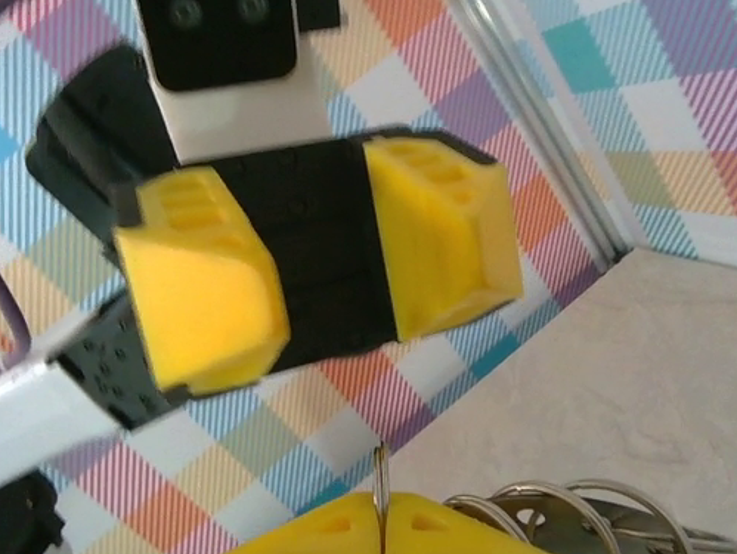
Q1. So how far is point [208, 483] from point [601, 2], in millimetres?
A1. Roughly 771 mm.

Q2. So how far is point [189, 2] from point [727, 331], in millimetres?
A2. Roughly 647 mm.

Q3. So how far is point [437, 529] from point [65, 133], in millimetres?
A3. Roughly 219 mm.

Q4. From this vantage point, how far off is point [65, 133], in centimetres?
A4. Approximately 23.0 cm.

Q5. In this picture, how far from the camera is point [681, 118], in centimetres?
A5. Around 61.1 cm.

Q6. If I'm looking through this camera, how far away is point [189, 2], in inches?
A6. Point [189, 2] sits about 6.2 in away.

